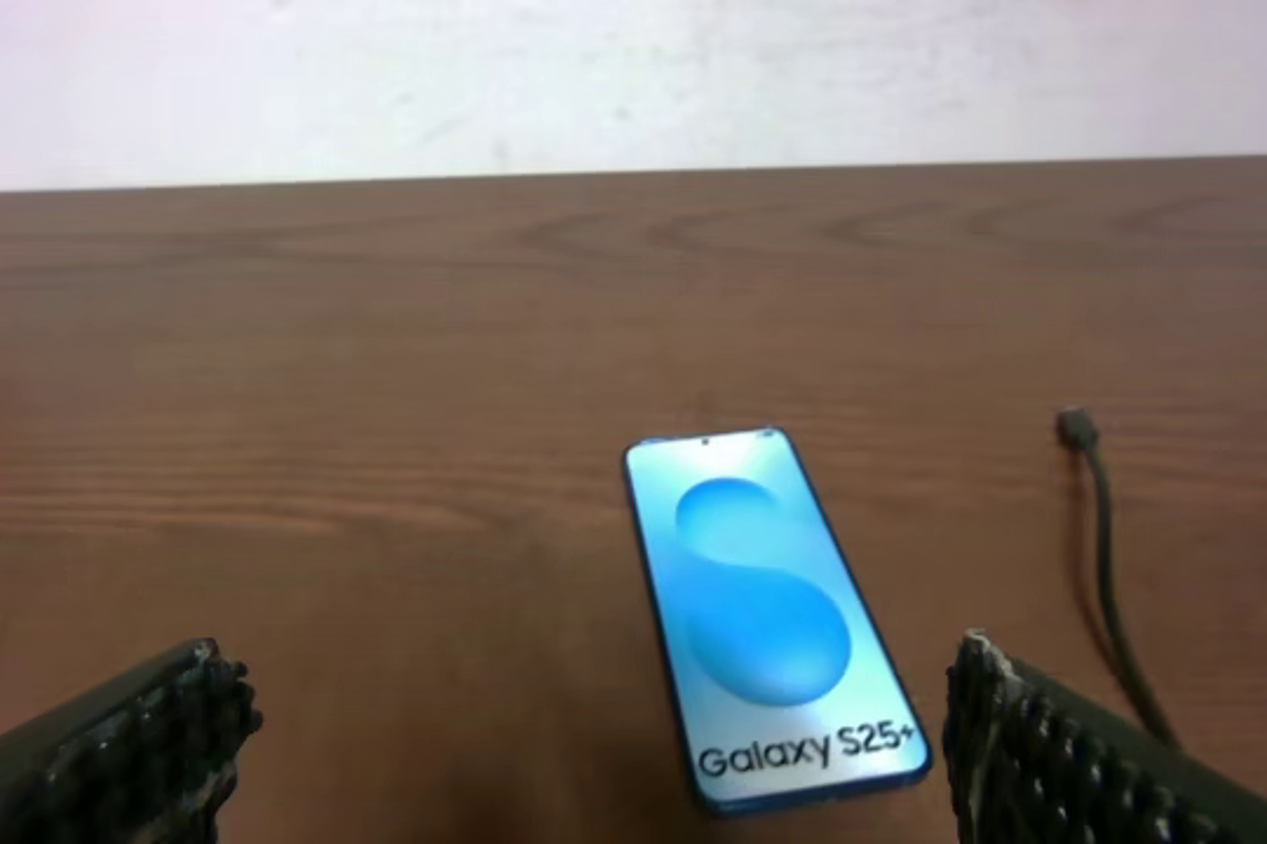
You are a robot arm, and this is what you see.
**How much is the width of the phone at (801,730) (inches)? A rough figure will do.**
Approximately 3 in.

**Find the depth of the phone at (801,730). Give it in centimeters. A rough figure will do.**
Roughly 23 cm from the viewpoint.

